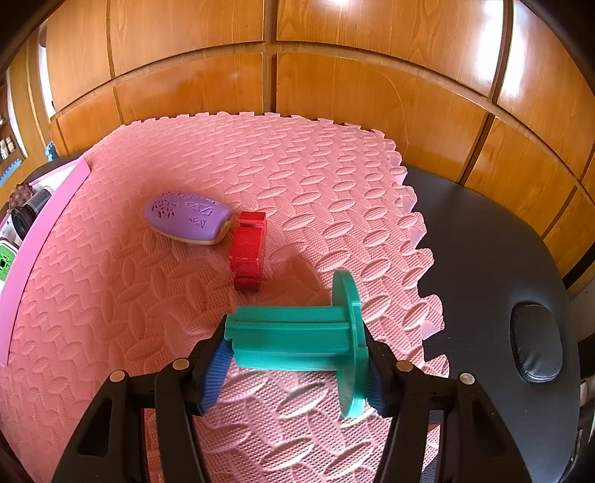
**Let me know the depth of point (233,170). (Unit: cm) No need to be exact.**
approx. 22 cm

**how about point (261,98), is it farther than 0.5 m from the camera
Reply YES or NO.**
NO

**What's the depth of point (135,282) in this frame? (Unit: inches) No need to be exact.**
approx. 5 in

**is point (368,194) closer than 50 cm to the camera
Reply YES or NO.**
YES

